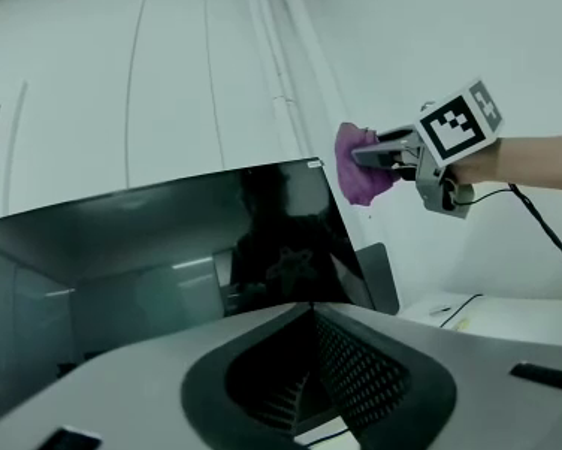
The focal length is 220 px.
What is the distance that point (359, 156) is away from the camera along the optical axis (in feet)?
1.00

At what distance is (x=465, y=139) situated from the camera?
16.8 centimetres

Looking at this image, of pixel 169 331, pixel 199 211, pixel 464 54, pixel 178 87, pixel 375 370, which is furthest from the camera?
pixel 178 87

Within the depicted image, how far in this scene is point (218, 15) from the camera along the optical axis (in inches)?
30.80

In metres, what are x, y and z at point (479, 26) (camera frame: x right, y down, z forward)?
(0.594, -0.601, 0.363)

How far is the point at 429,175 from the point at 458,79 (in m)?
0.62

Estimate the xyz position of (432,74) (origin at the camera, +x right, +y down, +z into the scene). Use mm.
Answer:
(516, -516, 561)

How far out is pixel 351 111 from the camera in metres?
0.94

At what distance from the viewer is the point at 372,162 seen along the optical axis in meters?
0.29

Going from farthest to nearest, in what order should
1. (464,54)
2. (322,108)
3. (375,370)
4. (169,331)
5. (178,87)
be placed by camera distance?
(322,108)
(178,87)
(464,54)
(169,331)
(375,370)

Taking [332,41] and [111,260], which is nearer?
[111,260]

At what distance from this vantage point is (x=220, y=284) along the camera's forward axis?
0.943ft

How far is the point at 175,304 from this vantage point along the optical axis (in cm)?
27.2

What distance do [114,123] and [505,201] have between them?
127.1 centimetres

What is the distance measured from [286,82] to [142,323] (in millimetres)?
825

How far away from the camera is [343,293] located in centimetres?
30.6

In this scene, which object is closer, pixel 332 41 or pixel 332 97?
pixel 332 97

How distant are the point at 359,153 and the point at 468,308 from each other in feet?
2.02

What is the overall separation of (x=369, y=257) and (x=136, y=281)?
591mm

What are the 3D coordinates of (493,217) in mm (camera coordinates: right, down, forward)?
(634, 0, 504)

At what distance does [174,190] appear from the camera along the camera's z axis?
1.002ft

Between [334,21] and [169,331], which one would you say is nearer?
[169,331]

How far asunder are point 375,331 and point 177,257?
0.879 feet
